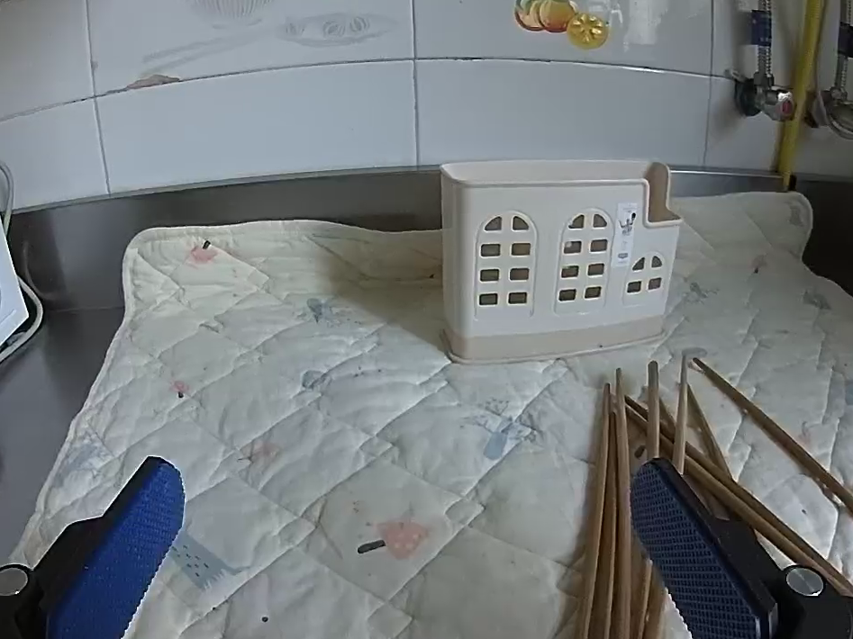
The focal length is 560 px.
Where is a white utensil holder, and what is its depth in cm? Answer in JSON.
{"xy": [559, 255], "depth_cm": 39.2}
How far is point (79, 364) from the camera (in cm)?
45.4
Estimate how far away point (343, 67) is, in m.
0.494
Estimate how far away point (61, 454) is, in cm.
32.7
